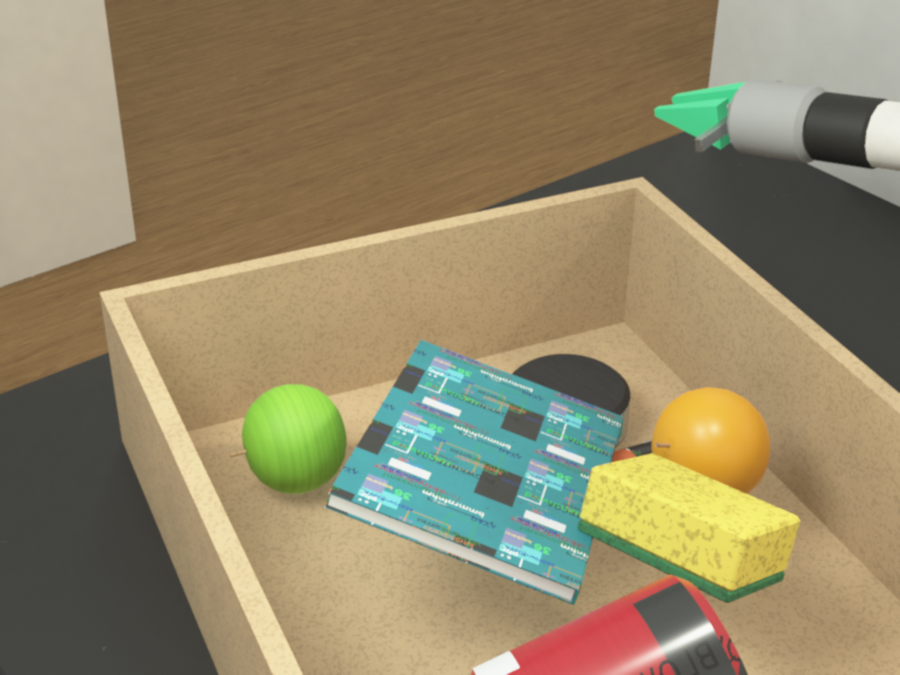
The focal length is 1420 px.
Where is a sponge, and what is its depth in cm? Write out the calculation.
Position in the image: (688, 526)
Edges: (588, 484), (784, 569)
Apparent span = √((784 - 588)² + (569 - 484)²) = 214 px
Actual span ≈ 11.3 cm
Depth = focal length · actual span / apparent span = 1420 · 11.3 / 214 = 75.0 cm
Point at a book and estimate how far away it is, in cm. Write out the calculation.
Position in the image: (481, 469)
Edges: (371, 422), (582, 504)
Apparent span = √((582 - 371)² + (504 - 422)²) = 226 px
Actual span ≈ 12.9 cm
Depth = focal length · actual span / apparent span = 1420 · 12.9 / 226 = 81.1 cm
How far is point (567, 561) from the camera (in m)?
0.752
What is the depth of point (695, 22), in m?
3.309
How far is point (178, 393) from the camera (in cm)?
95.7
